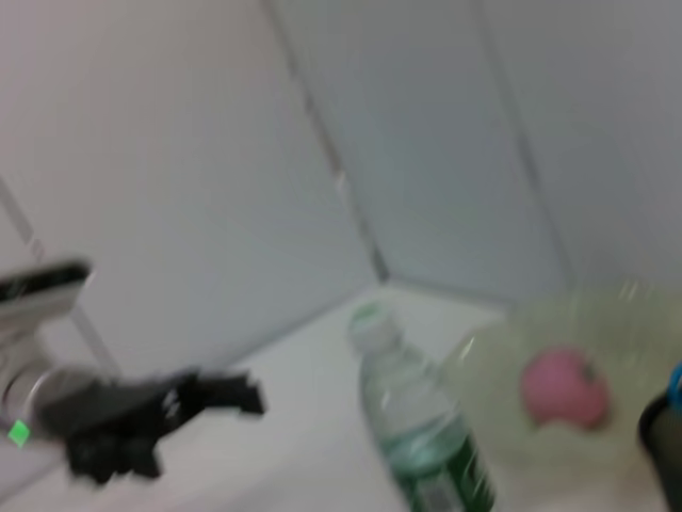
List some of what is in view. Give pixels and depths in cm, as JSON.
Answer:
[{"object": "bottle", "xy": [410, 427], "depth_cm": 38.5}]

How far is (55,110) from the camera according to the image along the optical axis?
79.4 cm

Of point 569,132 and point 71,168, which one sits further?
point 71,168

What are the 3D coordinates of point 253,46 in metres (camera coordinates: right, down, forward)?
(-0.128, -0.284, 0.873)

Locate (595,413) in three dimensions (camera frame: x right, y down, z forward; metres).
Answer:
(0.179, 0.113, 0.473)

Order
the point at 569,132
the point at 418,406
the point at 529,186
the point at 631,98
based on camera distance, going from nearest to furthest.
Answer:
the point at 418,406
the point at 631,98
the point at 569,132
the point at 529,186

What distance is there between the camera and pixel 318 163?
934mm

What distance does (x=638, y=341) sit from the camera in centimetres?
54.0

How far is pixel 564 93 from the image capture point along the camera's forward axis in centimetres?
51.7

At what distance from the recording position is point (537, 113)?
1.812 feet

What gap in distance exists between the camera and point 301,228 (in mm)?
939

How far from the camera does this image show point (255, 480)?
608mm

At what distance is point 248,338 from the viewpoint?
93.2cm

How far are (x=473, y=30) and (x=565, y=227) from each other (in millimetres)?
195

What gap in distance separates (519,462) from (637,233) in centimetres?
20.7

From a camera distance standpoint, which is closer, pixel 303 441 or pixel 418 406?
pixel 418 406

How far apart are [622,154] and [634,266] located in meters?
0.105
